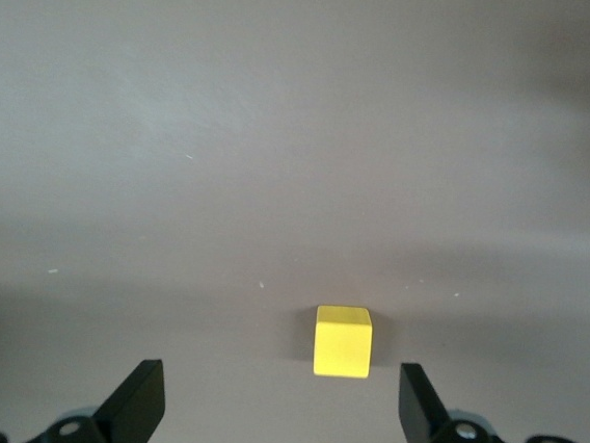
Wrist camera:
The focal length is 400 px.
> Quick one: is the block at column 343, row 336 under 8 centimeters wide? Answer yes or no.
Yes.
